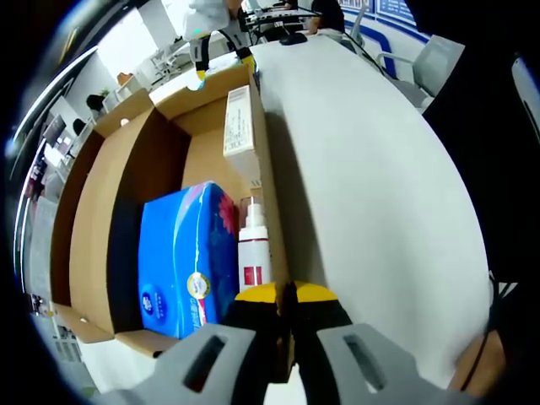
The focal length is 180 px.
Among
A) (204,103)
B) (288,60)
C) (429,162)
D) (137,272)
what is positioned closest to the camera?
(137,272)

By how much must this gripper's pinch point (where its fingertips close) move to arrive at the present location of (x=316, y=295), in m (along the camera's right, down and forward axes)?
(0.023, 0.001, -0.034)

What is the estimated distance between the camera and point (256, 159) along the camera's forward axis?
15.1cm

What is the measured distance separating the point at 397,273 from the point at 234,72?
299mm

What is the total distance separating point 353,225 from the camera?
6.53 inches

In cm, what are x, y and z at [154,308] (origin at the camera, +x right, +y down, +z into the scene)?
(-10.8, 8.9, 10.4)

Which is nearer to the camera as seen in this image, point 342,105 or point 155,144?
point 155,144

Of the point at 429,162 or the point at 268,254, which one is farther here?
the point at 429,162

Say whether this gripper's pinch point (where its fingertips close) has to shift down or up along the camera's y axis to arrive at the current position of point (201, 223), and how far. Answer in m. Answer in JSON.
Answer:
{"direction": "up", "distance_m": 0.036}

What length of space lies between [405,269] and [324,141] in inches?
6.98

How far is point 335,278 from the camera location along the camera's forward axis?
15.0 centimetres

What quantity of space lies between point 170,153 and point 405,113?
1.253 feet

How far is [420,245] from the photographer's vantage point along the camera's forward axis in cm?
14.3

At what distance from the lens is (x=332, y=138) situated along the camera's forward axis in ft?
0.693

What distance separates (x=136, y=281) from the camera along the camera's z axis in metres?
0.121

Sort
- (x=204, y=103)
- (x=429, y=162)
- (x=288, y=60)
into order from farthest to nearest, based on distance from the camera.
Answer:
(x=288, y=60) → (x=204, y=103) → (x=429, y=162)

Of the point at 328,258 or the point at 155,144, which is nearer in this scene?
the point at 328,258

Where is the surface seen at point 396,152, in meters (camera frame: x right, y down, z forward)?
(0.152, -0.069, 0.189)

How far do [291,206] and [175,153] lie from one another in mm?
197

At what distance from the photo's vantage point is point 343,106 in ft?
0.767

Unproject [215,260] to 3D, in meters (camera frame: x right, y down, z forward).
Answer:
(-0.050, 0.043, 0.126)

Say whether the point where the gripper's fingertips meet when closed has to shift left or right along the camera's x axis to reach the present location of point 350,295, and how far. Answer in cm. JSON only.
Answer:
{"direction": "right", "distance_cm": 6.7}

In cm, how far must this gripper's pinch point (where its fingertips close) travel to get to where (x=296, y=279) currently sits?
4.0

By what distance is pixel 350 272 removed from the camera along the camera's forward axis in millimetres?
149

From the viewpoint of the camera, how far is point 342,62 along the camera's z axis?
11.96 inches

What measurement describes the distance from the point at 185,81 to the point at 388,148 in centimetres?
60.0

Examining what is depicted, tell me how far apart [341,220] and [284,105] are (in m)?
0.199
